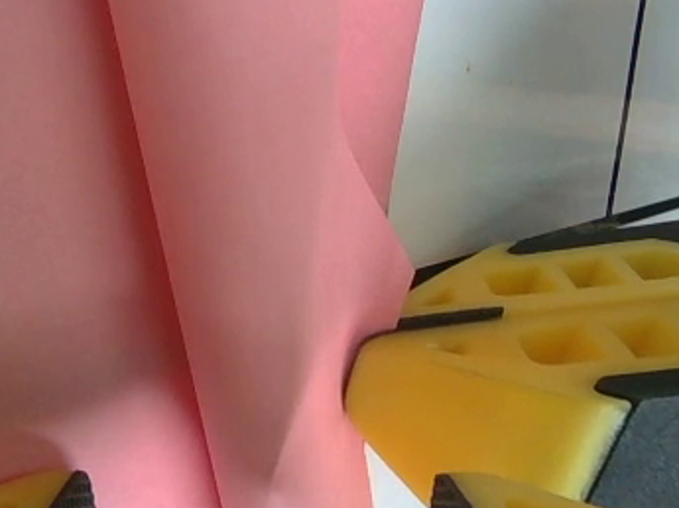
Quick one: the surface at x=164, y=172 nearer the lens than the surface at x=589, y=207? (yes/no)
yes
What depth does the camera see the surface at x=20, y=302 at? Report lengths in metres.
approximately 0.081 m
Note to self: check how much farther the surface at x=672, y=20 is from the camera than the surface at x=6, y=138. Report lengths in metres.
approximately 0.137 m
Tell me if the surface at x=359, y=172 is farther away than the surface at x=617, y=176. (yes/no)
no
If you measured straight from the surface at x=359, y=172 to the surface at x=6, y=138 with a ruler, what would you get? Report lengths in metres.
approximately 0.053 m
